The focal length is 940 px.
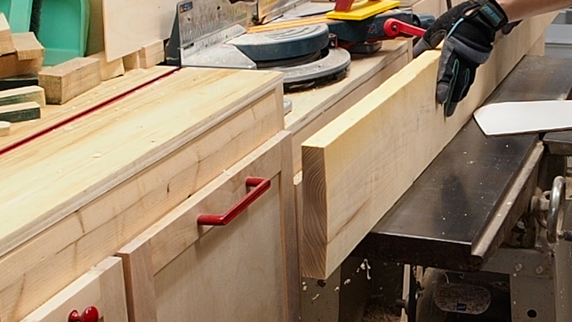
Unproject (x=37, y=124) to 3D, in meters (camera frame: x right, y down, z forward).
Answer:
(-0.33, -0.05, 1.28)

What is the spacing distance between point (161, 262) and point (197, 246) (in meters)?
0.10

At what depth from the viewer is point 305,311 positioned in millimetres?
1691

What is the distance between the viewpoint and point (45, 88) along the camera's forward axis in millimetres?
1379

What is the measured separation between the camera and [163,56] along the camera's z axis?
5.41 ft

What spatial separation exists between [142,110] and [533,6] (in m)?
0.65

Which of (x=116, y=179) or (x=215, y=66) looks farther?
(x=215, y=66)

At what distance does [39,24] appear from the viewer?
157 cm

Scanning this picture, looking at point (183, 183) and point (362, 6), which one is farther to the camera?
point (362, 6)

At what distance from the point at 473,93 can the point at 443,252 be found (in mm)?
587

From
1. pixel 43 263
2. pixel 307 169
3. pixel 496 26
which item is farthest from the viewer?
pixel 496 26

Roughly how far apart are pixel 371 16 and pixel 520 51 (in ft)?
1.77

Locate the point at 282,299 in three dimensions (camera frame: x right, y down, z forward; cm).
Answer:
(0, 23, 158)

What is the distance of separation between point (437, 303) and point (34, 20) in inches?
35.0

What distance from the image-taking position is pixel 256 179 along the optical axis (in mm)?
1370

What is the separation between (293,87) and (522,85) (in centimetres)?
61

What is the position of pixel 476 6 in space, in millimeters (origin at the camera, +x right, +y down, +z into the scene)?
(321, -260, 1557)

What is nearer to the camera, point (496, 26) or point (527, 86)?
point (496, 26)

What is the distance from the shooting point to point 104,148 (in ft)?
3.83

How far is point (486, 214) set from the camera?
54.0 inches

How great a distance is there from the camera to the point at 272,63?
1670 mm

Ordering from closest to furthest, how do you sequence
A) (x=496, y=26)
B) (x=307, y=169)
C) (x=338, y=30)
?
(x=307, y=169) → (x=496, y=26) → (x=338, y=30)

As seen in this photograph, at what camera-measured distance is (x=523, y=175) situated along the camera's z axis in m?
1.53
